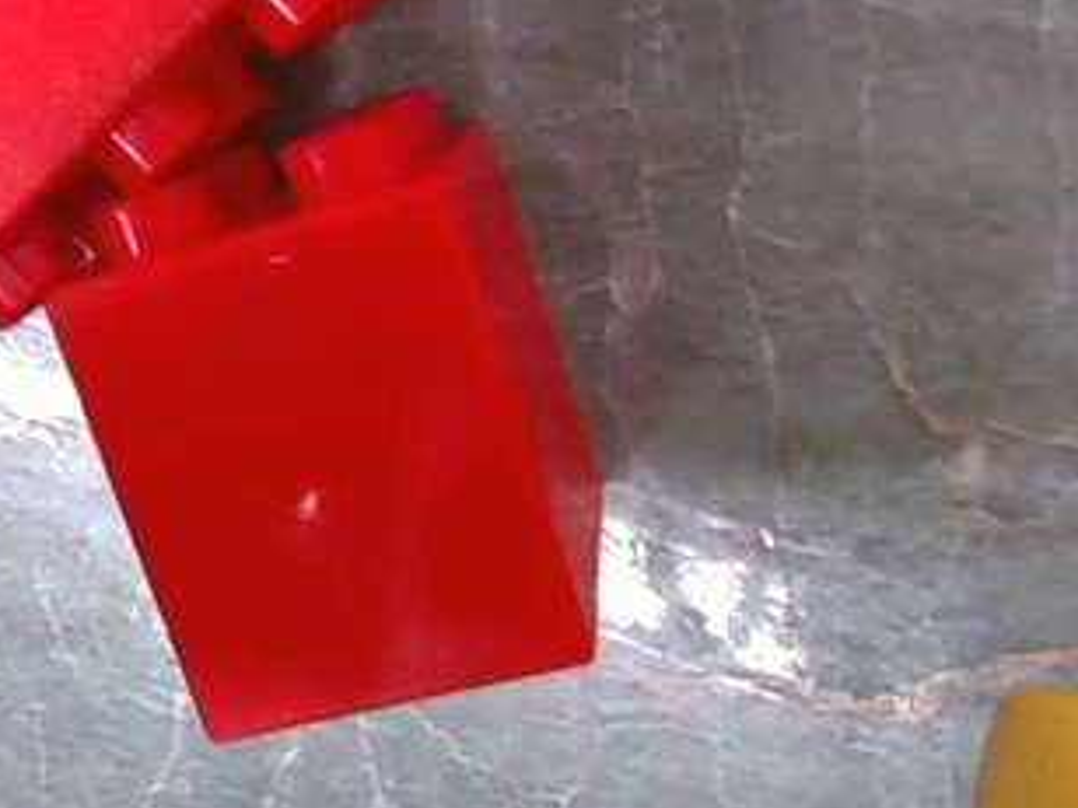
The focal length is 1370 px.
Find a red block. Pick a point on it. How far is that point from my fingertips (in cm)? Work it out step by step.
Where the fingertips would meet: pixel (429, 751), depth ≈ 9.3 cm
Red block: pixel (341, 442), depth ≈ 10.1 cm
Forward = object depth - fingertip depth = 10.1 - 9.3 = 0.8 cm
Right of the fingertips ≈ -0.6 cm
Down from the fingertips ≈ -2.0 cm
Distance = √(forward² + right² + down²) = √(0.8² + (-0.6)² + (-2.0)²) = 2.2 cm
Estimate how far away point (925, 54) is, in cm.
11.8
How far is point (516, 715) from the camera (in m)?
0.137
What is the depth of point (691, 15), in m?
0.120
